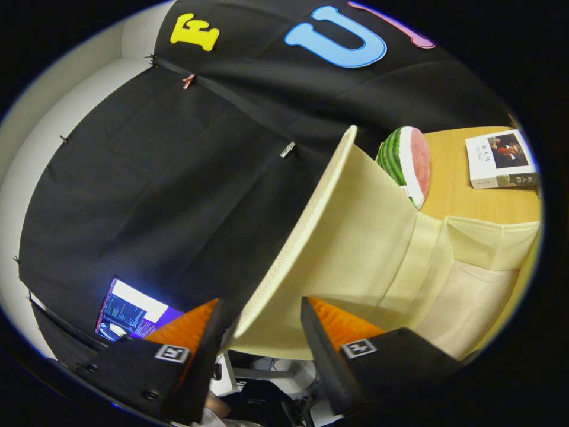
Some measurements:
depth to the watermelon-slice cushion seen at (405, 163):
0.404 m
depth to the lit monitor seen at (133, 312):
0.467 m
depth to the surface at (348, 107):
0.666 m
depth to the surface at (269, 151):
0.992 m
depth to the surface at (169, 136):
0.789 m
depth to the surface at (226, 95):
0.874 m
